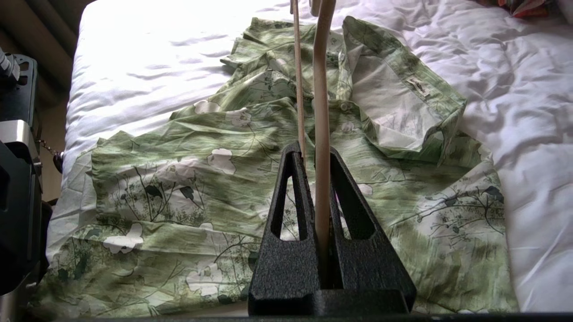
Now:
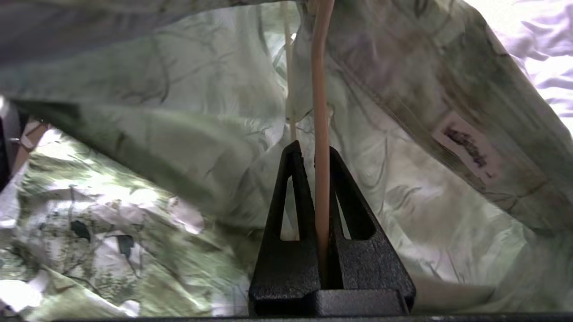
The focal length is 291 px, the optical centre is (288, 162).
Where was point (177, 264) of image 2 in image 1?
[226, 194]
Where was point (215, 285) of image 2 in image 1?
[255, 200]
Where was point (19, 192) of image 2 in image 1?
[93, 181]
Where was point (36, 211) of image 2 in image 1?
[112, 191]
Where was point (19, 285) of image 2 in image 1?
[122, 237]
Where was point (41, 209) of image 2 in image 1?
[116, 187]
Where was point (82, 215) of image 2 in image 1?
[151, 181]
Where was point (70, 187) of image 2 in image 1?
[134, 166]
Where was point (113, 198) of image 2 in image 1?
[168, 165]
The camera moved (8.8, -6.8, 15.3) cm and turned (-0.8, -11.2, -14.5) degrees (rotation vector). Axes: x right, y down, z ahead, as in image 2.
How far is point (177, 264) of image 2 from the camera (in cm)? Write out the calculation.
In image 1: (226, 194)
Lens distortion: small
With the camera's turn undone = (226, 194) rotated by (0.8, 11.2, 14.5) degrees = (278, 180)
Parallax in x = 278 - 177 = 101 px
Pixels from centre = 278 - 288 = -10 px
Depth = (focal length × move right - pixels from centre × move ahead) / parallax = (291 × 8.8 - (-10) × 15.3) / 101 = (2560.8 - (-153)) / 101 = 2713.8 / 101 = 26.9 cm
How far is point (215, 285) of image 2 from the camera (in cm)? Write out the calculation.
In image 1: (255, 200)
Lens distortion: small
With the camera's turn undone = (255, 200) rotated by (0.8, 11.2, 14.5) degrees = (304, 193)
Parallax in y = 193 - 285 = -92 px
Pixels from centre = 193 - 162 = 31 px
Depth = (focal length × move down - pixels from centre × move ahead) / parallax = (291 × (-6.8) - 31 × 15.3) / (-92) = (-1978.8 - 474.3) / (-92) = -2453.1 / (-92) = 26.7 cm
